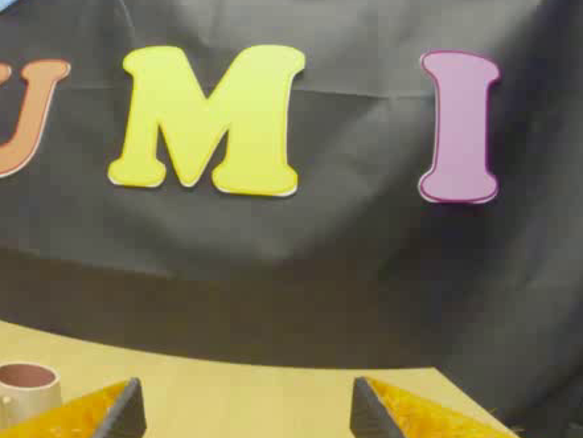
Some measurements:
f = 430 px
Q1. Between the spot at pixel column 54, row 31 and the spot at pixel column 517, row 57, which is nearer the lens?
A1. the spot at pixel column 517, row 57

Q2. What's the camera depth reading for the spot at pixel column 540, row 44?
A2. ~26.6 inches

Q3. What depth does the camera see the spot at pixel column 388, row 242 at?
A3. ~28.2 inches

